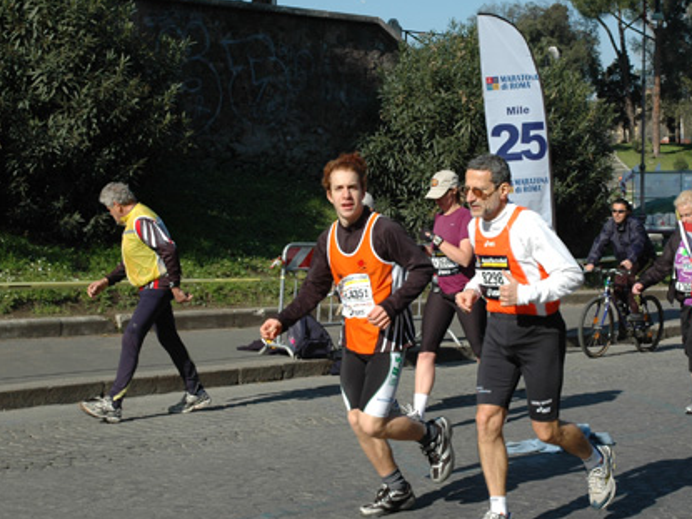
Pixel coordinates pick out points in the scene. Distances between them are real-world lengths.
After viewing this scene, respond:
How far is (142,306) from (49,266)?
570 cm

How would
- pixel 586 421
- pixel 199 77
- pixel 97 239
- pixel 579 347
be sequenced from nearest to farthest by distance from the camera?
pixel 586 421 < pixel 579 347 < pixel 97 239 < pixel 199 77

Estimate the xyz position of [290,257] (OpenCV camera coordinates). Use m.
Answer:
(-0.59, -0.02, 11.82)

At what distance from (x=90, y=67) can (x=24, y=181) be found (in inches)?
67.7

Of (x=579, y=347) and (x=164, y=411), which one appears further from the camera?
(x=579, y=347)

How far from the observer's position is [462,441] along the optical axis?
7423 millimetres

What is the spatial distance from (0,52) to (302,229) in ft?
18.8

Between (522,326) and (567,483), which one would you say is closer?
(522,326)

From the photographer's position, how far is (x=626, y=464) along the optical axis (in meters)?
6.65

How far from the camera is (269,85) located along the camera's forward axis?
2027 cm

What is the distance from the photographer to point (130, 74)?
585 inches

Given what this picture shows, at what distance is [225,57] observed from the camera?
1975 cm

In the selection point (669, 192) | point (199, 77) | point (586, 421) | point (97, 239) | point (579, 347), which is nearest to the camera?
point (586, 421)

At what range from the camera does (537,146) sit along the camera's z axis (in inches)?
500

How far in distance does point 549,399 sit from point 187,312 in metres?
7.86

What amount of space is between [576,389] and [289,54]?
12346 millimetres

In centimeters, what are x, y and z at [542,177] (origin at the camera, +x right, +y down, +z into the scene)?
(230, -96, 1274)

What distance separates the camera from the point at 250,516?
559 centimetres

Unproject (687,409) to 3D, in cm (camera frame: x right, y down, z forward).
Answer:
(266, 117, 844)

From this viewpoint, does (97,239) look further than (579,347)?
Yes

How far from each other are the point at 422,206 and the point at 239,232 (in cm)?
328

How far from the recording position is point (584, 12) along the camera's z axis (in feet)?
227

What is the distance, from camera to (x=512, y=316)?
525 centimetres
